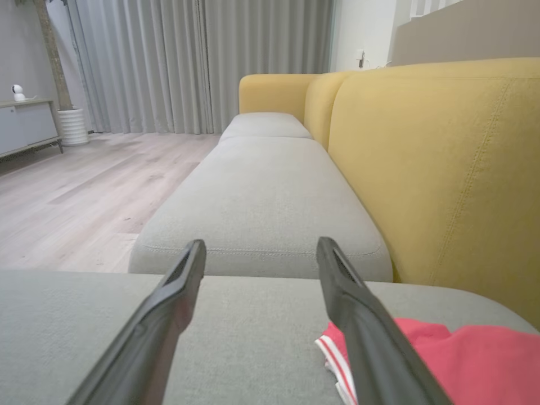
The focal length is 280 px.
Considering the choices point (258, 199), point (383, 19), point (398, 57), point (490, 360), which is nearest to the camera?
point (490, 360)

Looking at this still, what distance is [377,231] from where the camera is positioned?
619 millimetres

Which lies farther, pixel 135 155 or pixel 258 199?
pixel 135 155

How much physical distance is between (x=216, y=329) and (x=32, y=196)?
6.341 ft

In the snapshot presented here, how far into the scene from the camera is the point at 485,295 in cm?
50.3

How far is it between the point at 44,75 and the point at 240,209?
330.4cm

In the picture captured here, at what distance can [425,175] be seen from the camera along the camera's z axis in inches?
20.89

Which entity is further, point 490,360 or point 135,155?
point 135,155

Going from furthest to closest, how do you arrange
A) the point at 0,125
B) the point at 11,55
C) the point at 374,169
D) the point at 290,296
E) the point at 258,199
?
the point at 11,55 > the point at 0,125 > the point at 374,169 > the point at 258,199 > the point at 290,296

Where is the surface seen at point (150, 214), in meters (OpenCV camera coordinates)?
(-0.616, 0.062, 1.400)

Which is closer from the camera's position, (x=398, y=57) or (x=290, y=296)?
(x=290, y=296)

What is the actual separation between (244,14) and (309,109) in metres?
1.652

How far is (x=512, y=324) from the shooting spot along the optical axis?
0.355 m

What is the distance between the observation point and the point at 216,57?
3.251 m

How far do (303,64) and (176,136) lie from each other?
169.0cm

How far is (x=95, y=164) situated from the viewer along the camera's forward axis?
7.332 ft

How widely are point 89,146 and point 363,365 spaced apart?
3.460 metres

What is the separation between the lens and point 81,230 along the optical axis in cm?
124.1

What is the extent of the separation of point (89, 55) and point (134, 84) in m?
0.590

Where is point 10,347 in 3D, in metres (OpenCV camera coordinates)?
(-0.275, 0.153, 0.260)

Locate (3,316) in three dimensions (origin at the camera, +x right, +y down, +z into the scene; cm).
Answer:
(-32.6, 13.9, 30.3)

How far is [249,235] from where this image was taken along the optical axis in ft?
1.835

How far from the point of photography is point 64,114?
271.5cm
